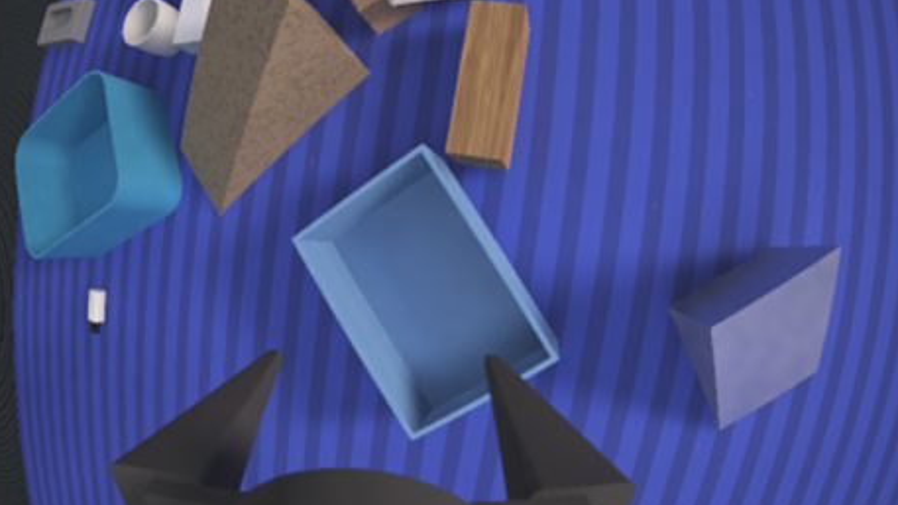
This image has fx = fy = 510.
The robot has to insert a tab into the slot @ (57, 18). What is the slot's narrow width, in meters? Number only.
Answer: 0.023
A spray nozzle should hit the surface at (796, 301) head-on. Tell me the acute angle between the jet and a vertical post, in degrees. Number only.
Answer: 44
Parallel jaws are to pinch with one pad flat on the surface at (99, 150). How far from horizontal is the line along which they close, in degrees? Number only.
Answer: 90
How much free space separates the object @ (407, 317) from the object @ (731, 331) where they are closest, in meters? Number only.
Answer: 0.070
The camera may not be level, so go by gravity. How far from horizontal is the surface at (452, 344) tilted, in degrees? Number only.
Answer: 0
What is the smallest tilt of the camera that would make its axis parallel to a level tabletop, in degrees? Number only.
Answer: 78
